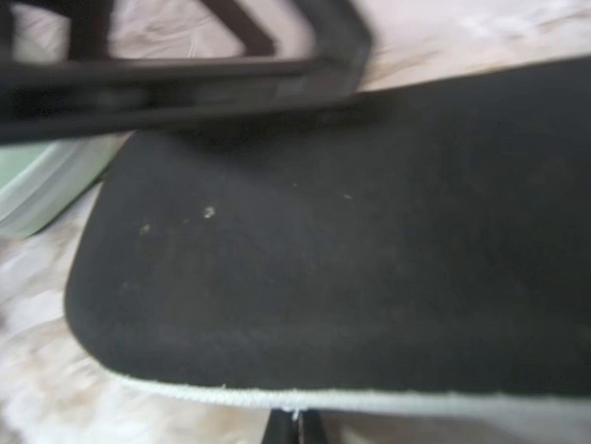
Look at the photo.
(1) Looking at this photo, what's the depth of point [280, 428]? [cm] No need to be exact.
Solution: 8cm.
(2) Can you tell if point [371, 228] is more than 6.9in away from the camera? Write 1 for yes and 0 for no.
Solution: 0
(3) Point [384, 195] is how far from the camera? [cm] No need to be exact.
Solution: 9cm.
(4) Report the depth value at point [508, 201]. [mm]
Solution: 79mm.
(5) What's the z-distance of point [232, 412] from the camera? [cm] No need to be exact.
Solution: 10cm.
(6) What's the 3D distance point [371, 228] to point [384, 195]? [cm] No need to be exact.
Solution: 1cm.
